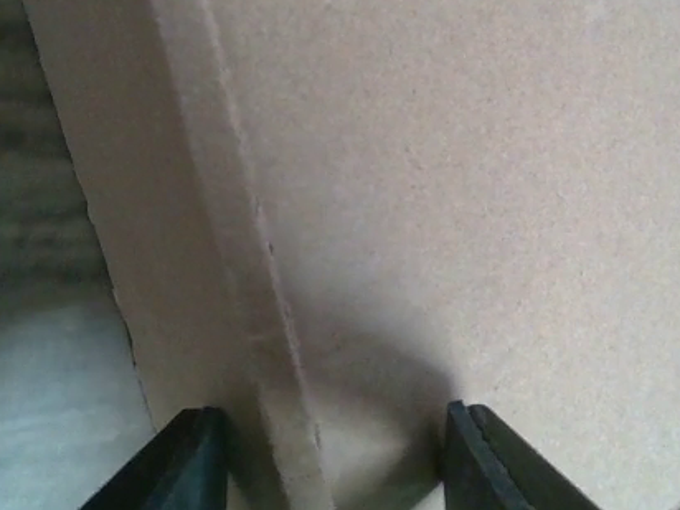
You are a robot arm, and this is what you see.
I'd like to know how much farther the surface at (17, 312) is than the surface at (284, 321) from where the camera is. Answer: 3.7 centimetres
